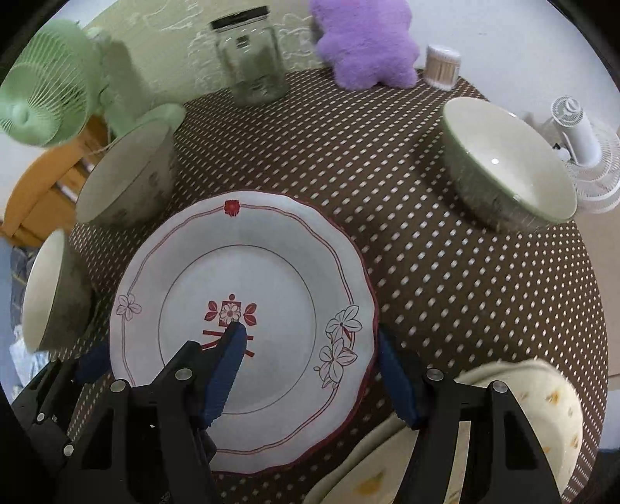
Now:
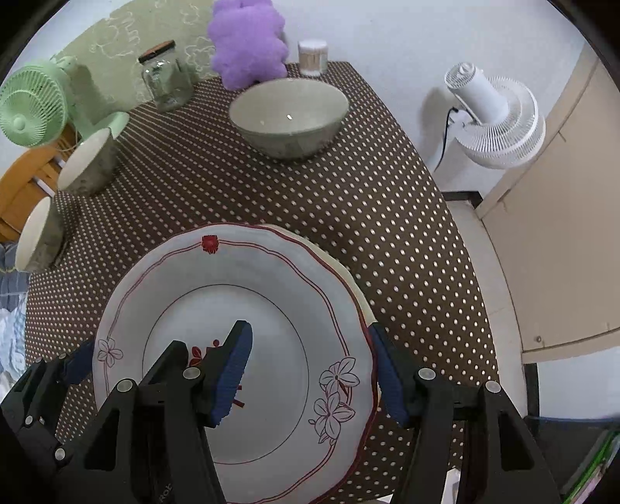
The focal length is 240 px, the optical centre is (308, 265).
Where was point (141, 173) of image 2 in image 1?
hidden
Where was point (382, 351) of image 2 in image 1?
on the gripper
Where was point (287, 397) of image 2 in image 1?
moved
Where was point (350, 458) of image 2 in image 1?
on the gripper
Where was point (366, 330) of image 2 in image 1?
on the gripper
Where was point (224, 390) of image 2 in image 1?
on the gripper
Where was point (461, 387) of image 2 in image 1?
on the gripper
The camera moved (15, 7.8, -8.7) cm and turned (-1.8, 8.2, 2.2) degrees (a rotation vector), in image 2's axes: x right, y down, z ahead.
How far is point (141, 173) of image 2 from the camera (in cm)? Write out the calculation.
Same point in image 1: hidden, so can't triangulate
Estimated depth ~ 27.0 cm
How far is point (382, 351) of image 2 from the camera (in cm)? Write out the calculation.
Same point in image 1: it moves with the camera, so can't triangulate
Estimated depth ~ 9.2 cm
